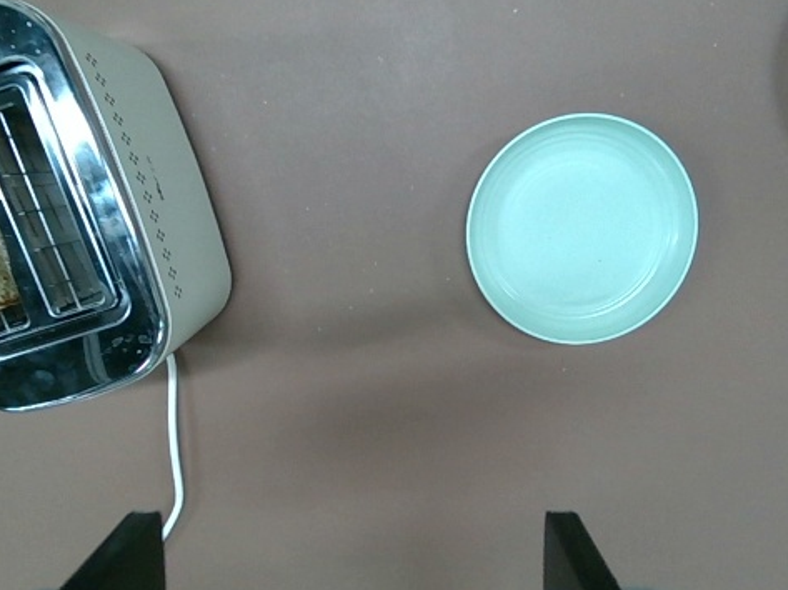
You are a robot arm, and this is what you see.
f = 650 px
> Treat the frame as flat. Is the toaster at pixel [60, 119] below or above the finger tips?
above
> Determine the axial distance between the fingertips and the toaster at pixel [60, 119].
~23.2 centimetres
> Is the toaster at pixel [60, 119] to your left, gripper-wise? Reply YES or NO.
YES
